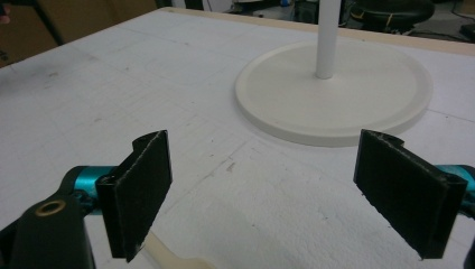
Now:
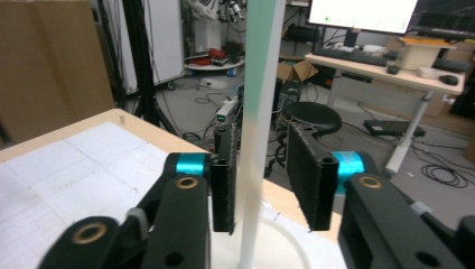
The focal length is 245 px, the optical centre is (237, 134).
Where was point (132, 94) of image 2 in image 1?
hidden
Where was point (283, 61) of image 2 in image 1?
out of view
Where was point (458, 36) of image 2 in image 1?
out of view
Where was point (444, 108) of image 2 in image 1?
out of view
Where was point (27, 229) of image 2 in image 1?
[87, 76]
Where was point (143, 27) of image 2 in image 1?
out of view
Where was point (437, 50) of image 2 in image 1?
out of view
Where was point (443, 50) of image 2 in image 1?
out of view
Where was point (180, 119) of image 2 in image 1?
hidden
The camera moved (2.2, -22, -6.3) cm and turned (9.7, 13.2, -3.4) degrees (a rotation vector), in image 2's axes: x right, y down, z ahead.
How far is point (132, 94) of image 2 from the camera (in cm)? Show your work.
Match in image 1: hidden, so can't triangulate
Depth by eye ≈ 226.8 cm
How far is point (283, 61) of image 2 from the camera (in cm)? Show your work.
Match in image 1: out of view, so can't triangulate
Depth by eye ≈ 277.5 cm
